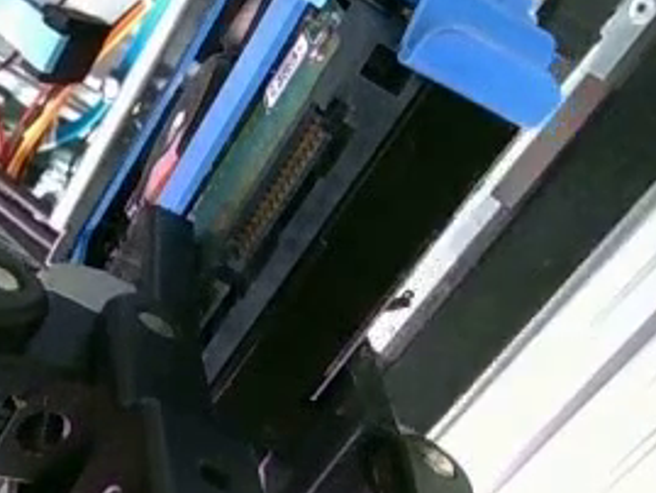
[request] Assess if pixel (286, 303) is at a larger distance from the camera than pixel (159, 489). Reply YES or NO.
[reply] YES
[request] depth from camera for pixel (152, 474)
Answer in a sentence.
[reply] Seen from the camera, pixel (152, 474) lies at a depth of 8.4 cm.
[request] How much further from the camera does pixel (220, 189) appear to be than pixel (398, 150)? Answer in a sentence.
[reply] With pixel (398, 150) set to zero depth, pixel (220, 189) sits at 2.9 cm.
